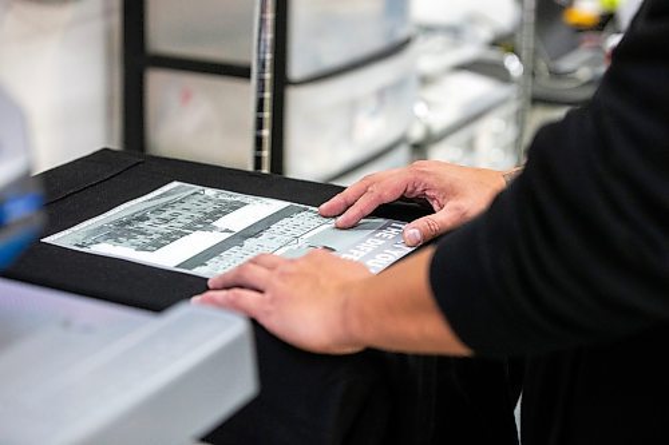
I want to know how far the surface at (56,372) is from the white container on shelf at (348,116). Use metres. Answer in a sentence.
The 3D distance between the surface at (56,372) and the white container on shelf at (348,116) comes to 1.77 metres.
What depth would a depth sensor at the camera report for the white container on shelf at (348,116)? Use metres. Answer in a sentence.
The estimated depth of the white container on shelf at (348,116) from the camera is 3.14 metres.
Guess how far the surface at (56,372) is from the lens. Use metres. Answer in a sentence.
As far as I can tell, the surface at (56,372) is 1.42 metres from the camera.
